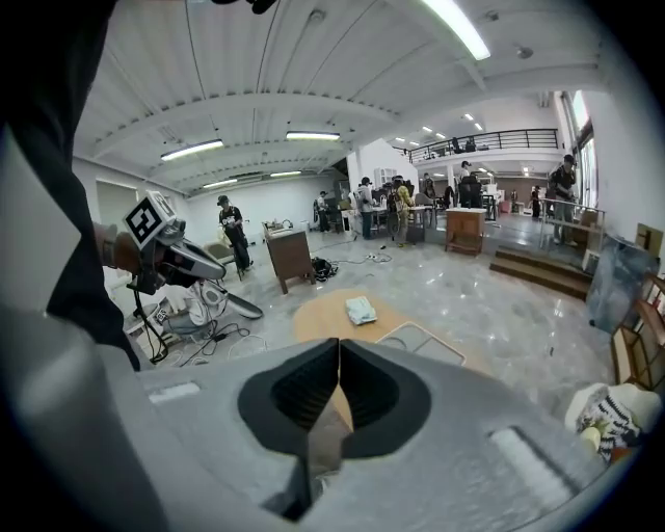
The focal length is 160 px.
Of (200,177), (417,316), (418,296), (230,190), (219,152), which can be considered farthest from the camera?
(230,190)

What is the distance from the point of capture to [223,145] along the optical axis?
2.632 meters

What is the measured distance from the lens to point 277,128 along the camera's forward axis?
2645 millimetres

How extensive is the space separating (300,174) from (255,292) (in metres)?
4.884

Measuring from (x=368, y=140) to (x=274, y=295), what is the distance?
170.68 inches

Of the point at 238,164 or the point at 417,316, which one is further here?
the point at 238,164

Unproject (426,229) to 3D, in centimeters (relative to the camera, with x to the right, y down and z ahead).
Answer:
(207.1, -71.6, 326.1)

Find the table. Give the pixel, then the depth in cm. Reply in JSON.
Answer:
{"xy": [322, 316], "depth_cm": 84.7}

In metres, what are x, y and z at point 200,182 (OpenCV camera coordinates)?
(-4.569, -2.632, 3.977)

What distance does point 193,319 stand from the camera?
3.757ft

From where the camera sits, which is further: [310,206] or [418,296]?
[310,206]

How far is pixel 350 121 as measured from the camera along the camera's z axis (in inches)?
111.75

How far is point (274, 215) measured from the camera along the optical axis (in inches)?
222.66

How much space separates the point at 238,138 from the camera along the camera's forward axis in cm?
256.8

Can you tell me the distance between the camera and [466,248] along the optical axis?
233.2cm

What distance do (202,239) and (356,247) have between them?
18.324 ft

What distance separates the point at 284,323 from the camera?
149.2 centimetres

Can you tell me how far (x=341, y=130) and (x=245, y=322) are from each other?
4435 mm
